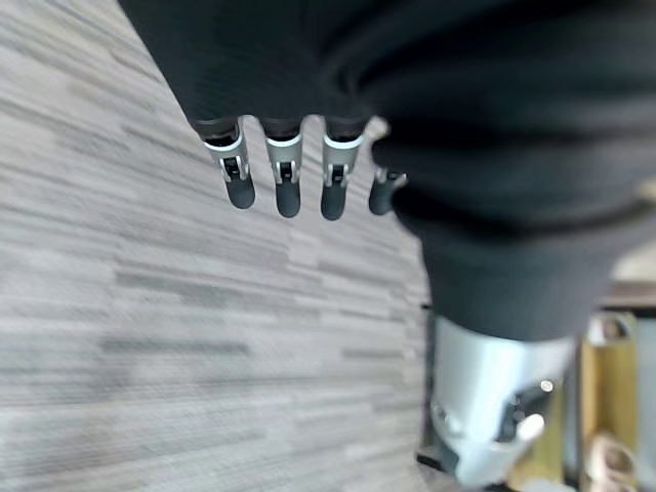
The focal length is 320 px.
**Estimate the camera's range to the spot at 420,414.**
48.0 inches

**Tell which is farther away: the spot at 13,65 or the spot at 248,269.**
the spot at 248,269

**Looking at this photo, is the spot at 472,357 farther from the camera than the spot at 12,160?**
no

**Please determine how far apart the spot at 248,269 and the spot at 420,414 are.**
35.0 inches

